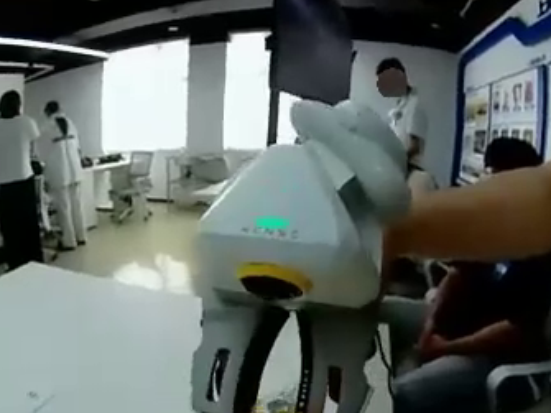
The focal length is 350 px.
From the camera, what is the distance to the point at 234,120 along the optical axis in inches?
193.70

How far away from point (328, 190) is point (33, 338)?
0.815 meters

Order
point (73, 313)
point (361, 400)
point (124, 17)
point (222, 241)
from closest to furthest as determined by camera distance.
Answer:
point (222, 241) → point (361, 400) → point (73, 313) → point (124, 17)

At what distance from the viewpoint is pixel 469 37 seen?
3355 mm

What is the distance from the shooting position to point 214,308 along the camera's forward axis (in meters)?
0.163

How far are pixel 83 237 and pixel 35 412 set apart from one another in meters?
3.556

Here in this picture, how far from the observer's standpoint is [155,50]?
4980 mm

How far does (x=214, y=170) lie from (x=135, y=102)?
73.79 inches

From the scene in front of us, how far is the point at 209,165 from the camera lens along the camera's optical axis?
15.679ft

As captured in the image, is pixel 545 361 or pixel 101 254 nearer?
pixel 545 361

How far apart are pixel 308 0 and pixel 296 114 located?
0.796m

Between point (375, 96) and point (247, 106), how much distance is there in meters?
1.789

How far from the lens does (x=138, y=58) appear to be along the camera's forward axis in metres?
5.047

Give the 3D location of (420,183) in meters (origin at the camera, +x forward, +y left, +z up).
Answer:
(1.748, -0.769, 0.138)

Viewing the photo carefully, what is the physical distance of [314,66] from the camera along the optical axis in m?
0.867

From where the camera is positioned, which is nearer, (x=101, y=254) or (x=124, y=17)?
(x=101, y=254)

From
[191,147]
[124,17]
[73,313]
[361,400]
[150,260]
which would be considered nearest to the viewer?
[361,400]

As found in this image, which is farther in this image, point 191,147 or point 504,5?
point 191,147

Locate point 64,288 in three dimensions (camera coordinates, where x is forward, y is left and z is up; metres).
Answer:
(0.874, 0.624, -0.225)

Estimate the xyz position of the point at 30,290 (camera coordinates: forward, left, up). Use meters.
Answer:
(0.839, 0.741, -0.228)

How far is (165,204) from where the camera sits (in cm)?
510.3

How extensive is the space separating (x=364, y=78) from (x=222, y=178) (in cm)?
237.1

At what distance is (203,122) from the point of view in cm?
500.1
